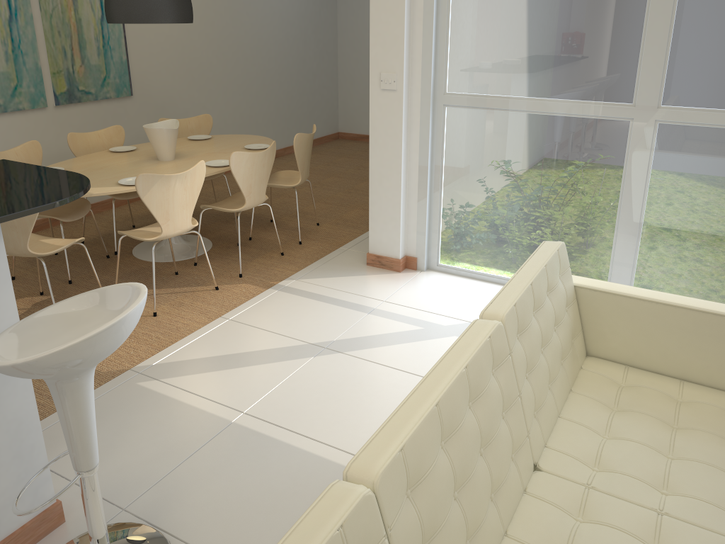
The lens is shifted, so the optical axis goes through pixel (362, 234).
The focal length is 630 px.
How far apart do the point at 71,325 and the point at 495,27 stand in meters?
3.04

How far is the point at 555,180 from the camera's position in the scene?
395 cm

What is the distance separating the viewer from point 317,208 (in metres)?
6.05

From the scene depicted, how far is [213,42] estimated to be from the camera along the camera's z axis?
686 cm

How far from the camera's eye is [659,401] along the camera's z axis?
2264 millimetres

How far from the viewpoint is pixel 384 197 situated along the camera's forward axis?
443 centimetres

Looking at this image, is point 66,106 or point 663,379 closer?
point 663,379

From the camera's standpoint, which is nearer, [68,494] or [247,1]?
[68,494]

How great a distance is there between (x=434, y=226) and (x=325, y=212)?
5.64 ft

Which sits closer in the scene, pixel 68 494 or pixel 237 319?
pixel 68 494

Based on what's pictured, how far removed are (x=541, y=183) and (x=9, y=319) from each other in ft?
10.1

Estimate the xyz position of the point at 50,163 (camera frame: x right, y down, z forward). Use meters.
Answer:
(-2.70, -0.62, 5.42)

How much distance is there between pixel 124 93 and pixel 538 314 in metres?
5.03

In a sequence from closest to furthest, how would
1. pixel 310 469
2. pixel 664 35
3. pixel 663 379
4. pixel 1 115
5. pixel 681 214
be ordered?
pixel 663 379, pixel 310 469, pixel 664 35, pixel 681 214, pixel 1 115

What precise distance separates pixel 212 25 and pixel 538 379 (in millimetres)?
5937

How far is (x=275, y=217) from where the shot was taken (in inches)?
228

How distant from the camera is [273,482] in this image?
2.50m

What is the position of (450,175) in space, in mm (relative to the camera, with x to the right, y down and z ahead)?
(605, -409, 4301)

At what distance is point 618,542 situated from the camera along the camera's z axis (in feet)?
5.44

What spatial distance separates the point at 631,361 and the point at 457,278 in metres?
2.00

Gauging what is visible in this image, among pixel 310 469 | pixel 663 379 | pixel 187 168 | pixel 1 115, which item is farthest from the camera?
pixel 1 115

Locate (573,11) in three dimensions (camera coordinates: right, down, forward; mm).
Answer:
(1217, -1289, 3620)

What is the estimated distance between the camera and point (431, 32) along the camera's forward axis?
4.01 metres
